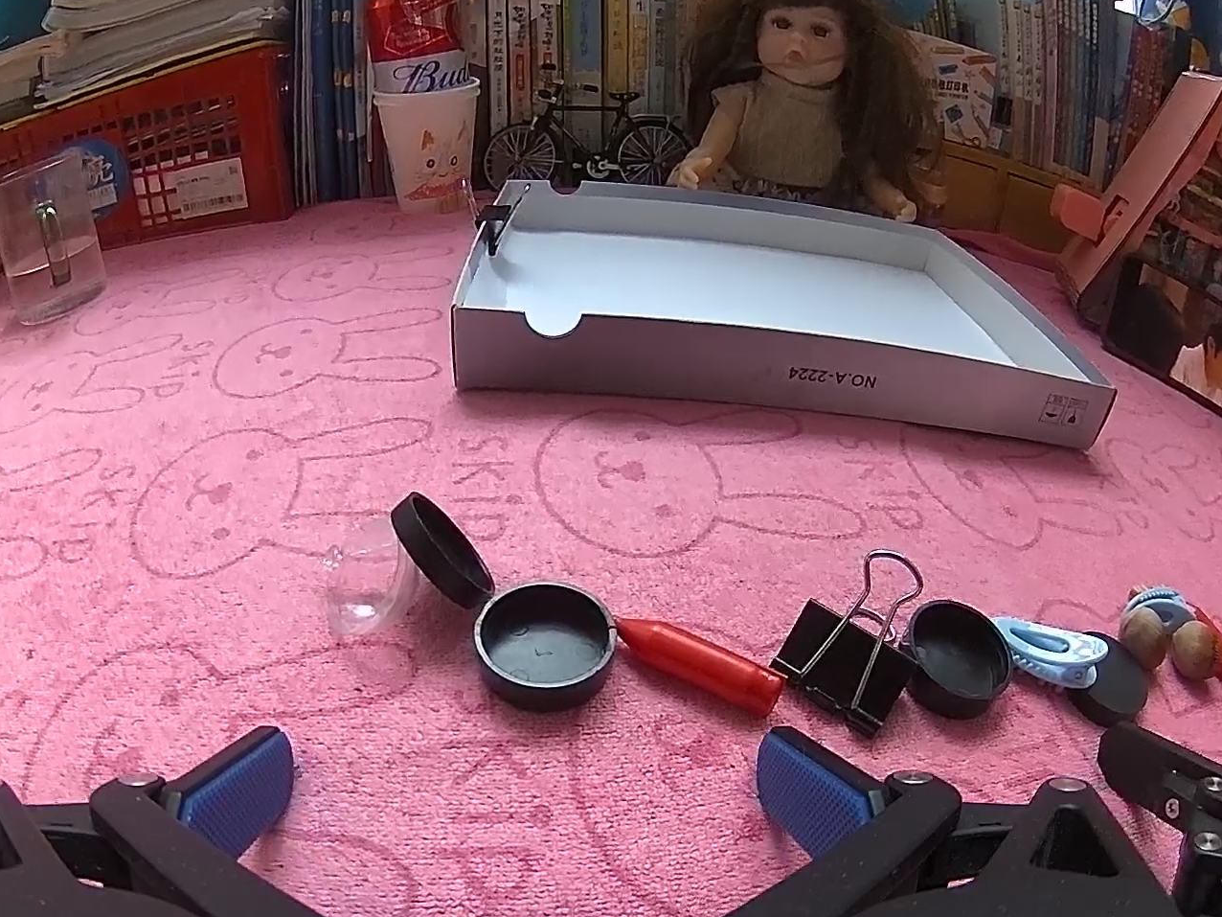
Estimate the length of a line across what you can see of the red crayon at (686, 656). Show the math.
Real span: about 4.4 cm
Edges: (616, 625), (779, 699)
Apparent span = sqrt((779 - 616)^2 + (699 - 625)^2) = 179 px
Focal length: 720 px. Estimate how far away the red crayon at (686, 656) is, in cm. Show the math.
Distance = focal length * real span / apparent span = 720 * 4.4 / 179 = 17.7 cm
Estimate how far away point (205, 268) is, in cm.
40.8
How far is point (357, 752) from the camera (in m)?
0.157
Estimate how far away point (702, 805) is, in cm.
14.7
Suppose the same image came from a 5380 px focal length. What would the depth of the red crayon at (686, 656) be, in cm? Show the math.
Distance = focal length * real span / apparent span = 5380 * 4.4 / 179 = 132.2 cm
